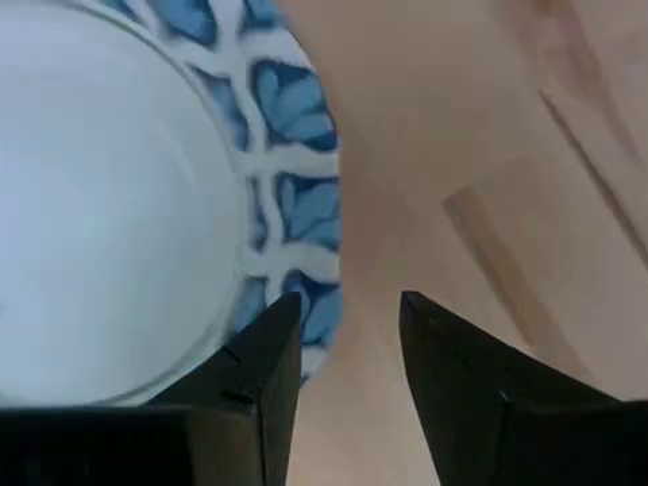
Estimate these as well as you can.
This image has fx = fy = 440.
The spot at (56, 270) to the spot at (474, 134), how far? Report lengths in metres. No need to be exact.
About 0.15 metres.
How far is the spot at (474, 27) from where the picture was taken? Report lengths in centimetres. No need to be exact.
About 14 centimetres.
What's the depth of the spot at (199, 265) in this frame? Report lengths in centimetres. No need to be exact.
About 15 centimetres.
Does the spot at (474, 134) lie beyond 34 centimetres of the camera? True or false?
False.
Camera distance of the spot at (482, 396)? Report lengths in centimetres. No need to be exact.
About 7 centimetres.
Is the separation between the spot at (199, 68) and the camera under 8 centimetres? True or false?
False.
